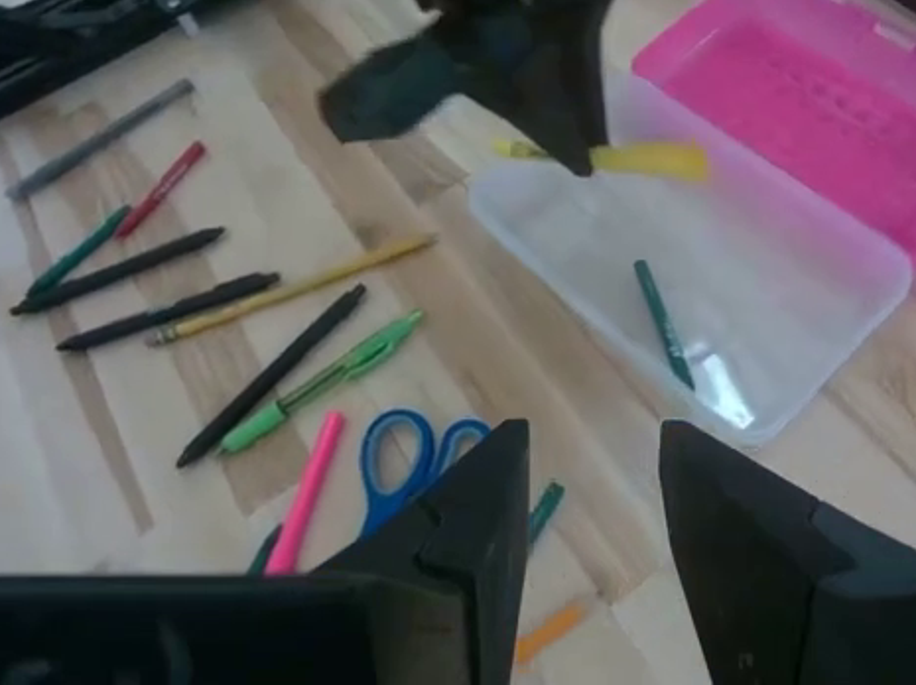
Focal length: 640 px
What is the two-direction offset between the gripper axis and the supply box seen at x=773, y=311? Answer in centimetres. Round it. 12 right, 6 down
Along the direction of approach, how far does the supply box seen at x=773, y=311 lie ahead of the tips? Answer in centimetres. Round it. 24
